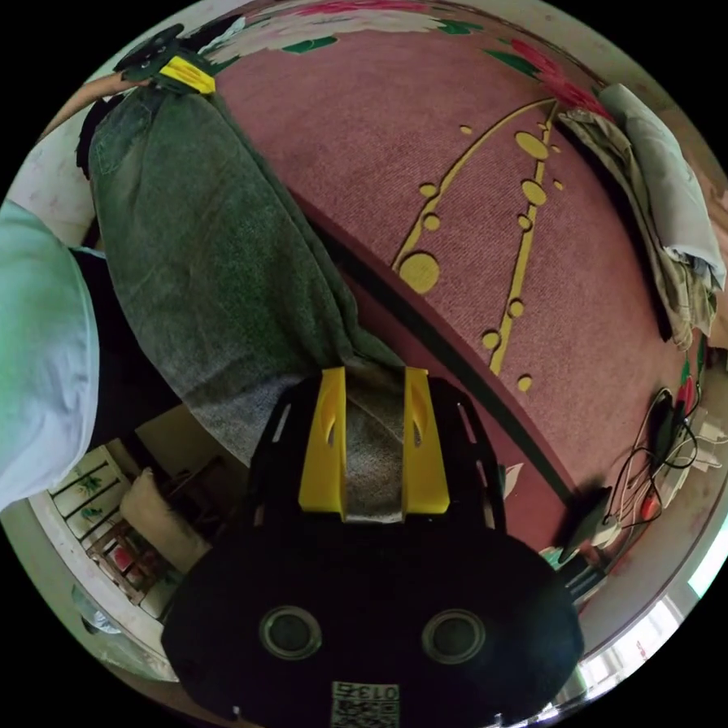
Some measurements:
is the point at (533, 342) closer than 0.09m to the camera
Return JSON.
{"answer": false}
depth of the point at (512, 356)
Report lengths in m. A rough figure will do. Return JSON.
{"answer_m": 0.20}
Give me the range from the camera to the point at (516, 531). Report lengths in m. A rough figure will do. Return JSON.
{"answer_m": 0.23}
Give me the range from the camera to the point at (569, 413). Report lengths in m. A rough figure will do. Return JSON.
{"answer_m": 0.21}
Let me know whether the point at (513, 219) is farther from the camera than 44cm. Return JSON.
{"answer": false}
